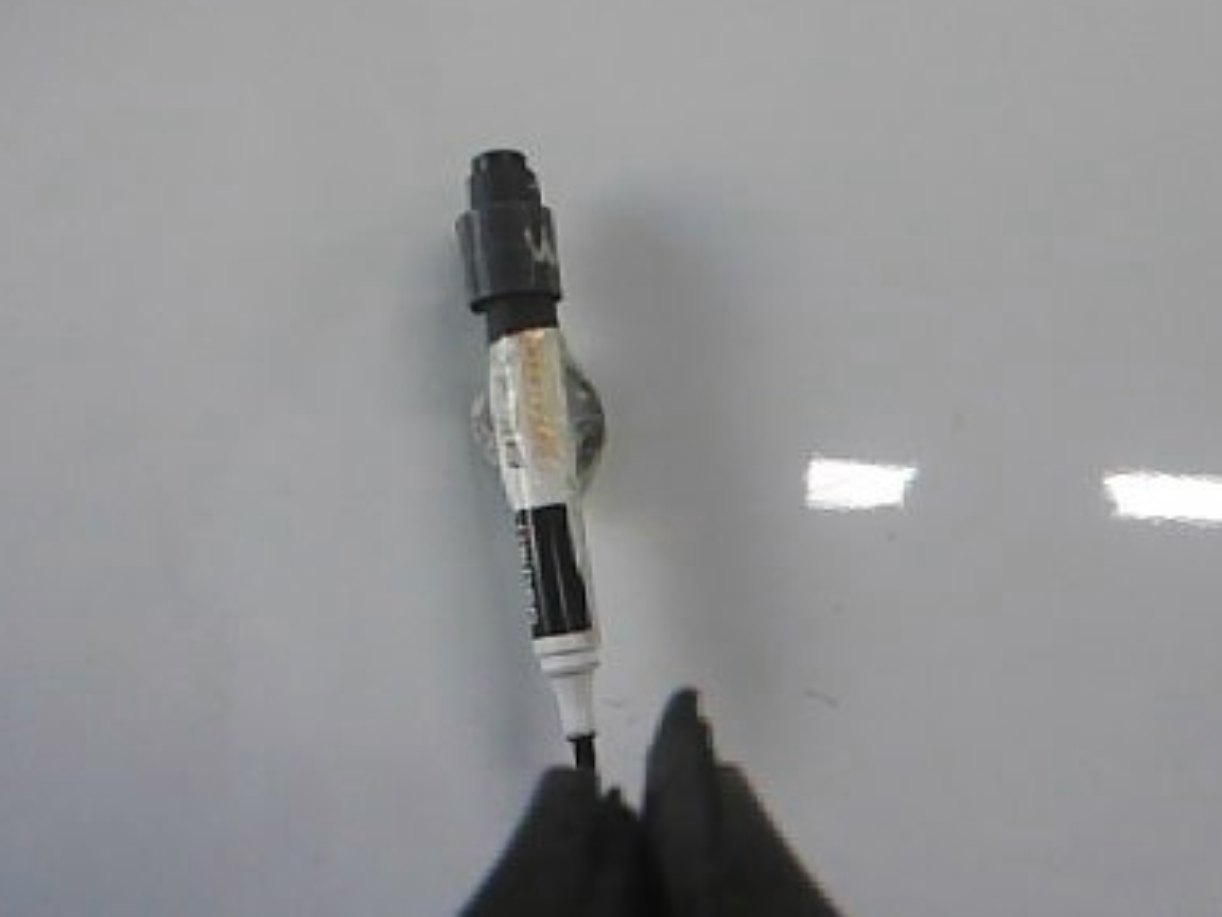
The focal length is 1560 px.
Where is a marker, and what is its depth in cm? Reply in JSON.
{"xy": [536, 393], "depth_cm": 33.9}
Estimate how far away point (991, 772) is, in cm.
35.6
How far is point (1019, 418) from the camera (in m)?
0.36
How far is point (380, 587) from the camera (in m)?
0.36
